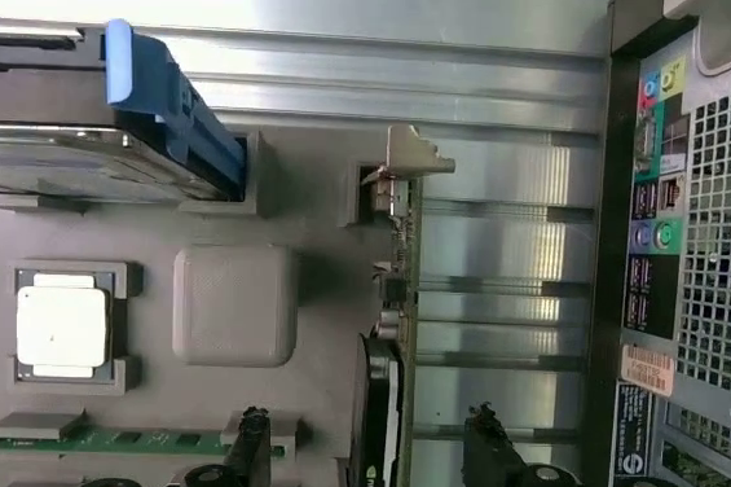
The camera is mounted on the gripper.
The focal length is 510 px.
> After turning the picture upside down, would the blue clip end up nearer the bottom edge than the square silver chip at x=60, y=327?
Options: no | yes
yes
> For the blue clip to have a larger x coordinate than the gpu, which way must the x-axis increase across the image: left or right?
Options: right | left
left
> If a point cloud filter discards everything nearer than a cutoff distance, which of the plain raised block at x=233, y=305 or the gpu could survive while the other is cut?
Options: the plain raised block | the gpu
the gpu
> On a slide of this picture viewed from its reverse side, which way from the square silver chip at x=60, y=327 is the gpu, left or right?
Options: left | right
left
> If a depth image from this camera shows near things brighter, would the square silver chip at x=60, y=327 appear darker than the plain raised block at x=233, y=305?
Options: no | yes
yes
> Pushed sideways the short way to the frame's border, which border does the blue clip hit, left or right?
Options: right | left
left
